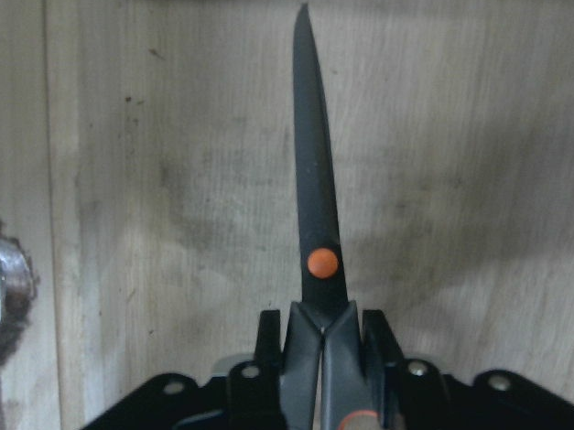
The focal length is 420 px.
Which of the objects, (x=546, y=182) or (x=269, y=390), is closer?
(x=269, y=390)

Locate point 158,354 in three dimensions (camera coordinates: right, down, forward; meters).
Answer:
(-0.055, 0.060, 0.182)

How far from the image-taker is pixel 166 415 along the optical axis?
97mm

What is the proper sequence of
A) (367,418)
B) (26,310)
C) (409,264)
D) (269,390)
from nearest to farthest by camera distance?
(269,390) → (26,310) → (367,418) → (409,264)

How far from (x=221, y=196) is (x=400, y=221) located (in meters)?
0.071

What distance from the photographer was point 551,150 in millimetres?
163

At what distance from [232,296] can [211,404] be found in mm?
71

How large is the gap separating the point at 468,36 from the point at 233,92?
8.8 centimetres

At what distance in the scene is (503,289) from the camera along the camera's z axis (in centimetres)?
17.5

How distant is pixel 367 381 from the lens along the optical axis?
146 mm

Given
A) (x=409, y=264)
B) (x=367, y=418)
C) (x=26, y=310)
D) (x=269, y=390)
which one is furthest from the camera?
(x=409, y=264)

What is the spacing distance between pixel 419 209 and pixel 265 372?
8.9cm

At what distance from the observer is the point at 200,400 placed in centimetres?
10.8

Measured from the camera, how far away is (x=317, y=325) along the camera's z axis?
14.5 cm

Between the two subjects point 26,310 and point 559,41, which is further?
point 559,41

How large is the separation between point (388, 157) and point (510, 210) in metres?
0.055

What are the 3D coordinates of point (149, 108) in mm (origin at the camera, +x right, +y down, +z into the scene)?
(-51, -40, 159)

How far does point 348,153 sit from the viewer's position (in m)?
0.161

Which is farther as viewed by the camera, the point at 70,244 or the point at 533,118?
the point at 533,118

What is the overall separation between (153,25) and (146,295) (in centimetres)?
10.6

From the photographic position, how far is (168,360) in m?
0.182

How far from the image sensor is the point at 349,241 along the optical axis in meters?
0.169

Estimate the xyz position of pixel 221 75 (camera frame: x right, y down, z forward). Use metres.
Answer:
(-0.024, -0.051, 0.155)
